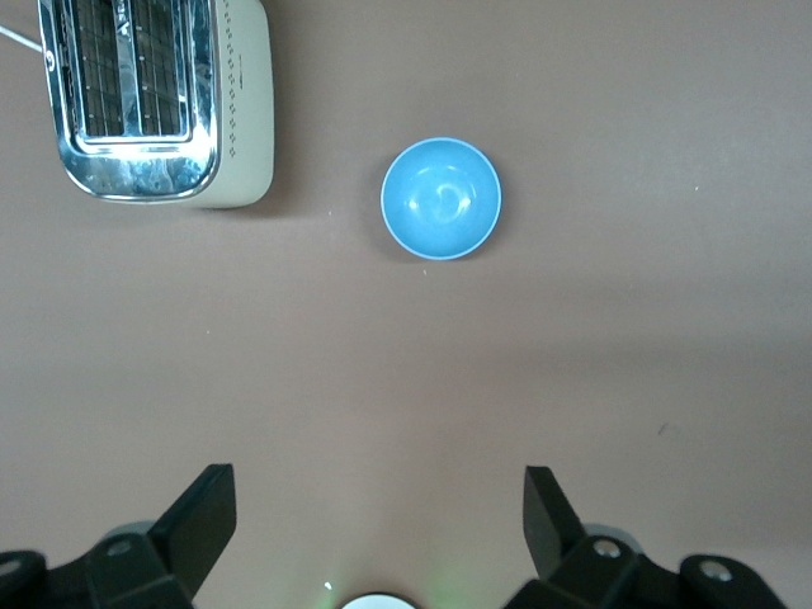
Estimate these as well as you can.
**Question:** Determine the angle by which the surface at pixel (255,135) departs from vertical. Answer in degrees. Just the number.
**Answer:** 1

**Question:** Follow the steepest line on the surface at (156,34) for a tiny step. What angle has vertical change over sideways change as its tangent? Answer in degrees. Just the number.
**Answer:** 61

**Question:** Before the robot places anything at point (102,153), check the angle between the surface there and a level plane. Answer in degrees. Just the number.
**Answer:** 3

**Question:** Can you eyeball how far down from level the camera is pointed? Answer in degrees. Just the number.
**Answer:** 80

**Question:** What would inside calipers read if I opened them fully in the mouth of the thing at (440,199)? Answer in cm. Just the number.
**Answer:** 12.7

